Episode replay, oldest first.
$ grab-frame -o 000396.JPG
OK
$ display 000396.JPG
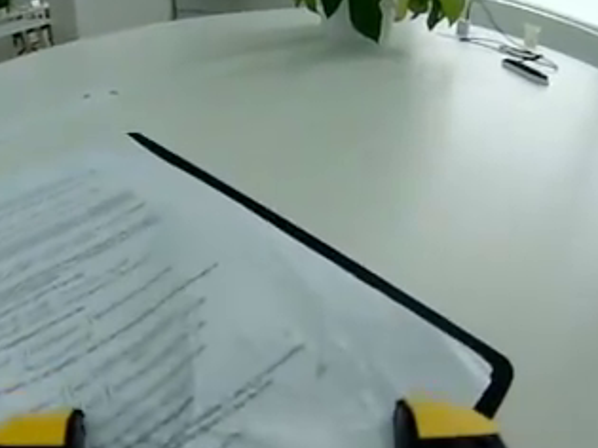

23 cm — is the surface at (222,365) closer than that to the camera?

Yes.

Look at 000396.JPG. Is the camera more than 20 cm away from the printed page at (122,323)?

No.

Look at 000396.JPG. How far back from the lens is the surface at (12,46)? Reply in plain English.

The camera is 335.8 cm from the surface at (12,46).

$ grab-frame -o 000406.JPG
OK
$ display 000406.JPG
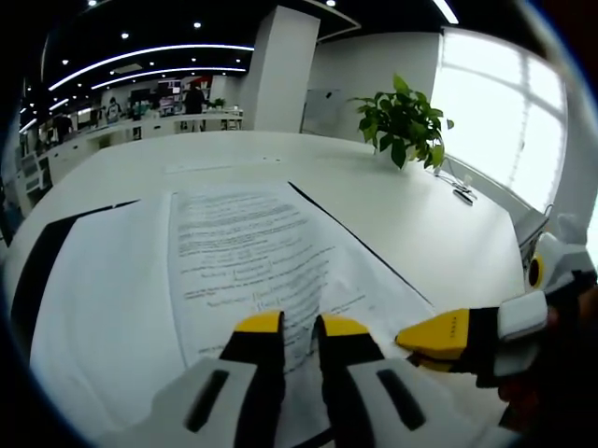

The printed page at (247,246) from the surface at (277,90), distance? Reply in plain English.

Around 276.3 cm.

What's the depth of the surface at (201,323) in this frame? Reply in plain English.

Roughly 10.1 cm.

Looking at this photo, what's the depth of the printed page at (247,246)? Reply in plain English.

Depth: 16.9 cm.

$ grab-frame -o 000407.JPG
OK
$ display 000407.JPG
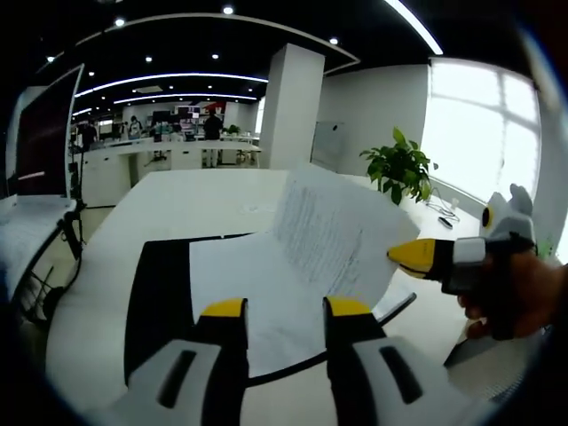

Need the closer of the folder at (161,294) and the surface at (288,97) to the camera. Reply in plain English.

the folder at (161,294)

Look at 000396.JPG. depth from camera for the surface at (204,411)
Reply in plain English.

It's 11.4 cm away.

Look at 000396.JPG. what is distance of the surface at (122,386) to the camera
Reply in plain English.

Close to 11.8 cm.

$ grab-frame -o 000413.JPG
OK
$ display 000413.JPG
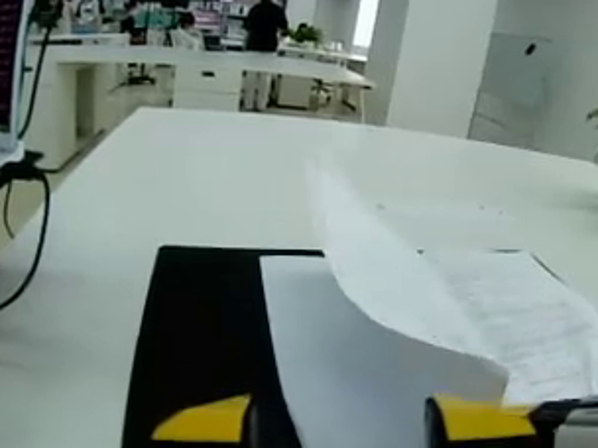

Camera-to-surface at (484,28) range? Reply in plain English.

Its depth is about 261.3 cm.

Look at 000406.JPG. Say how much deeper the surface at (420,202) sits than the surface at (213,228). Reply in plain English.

It's 21.8 cm deeper.

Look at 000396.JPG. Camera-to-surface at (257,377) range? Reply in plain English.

I'd say 12.7 cm.

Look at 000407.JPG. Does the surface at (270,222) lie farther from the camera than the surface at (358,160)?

No.

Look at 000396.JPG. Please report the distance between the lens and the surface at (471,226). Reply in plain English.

Estimated at 22.9 cm.

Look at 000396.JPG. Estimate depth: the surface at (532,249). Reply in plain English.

21.6 cm, roughly.

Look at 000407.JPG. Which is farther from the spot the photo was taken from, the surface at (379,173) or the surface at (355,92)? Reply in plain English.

That's the surface at (355,92).

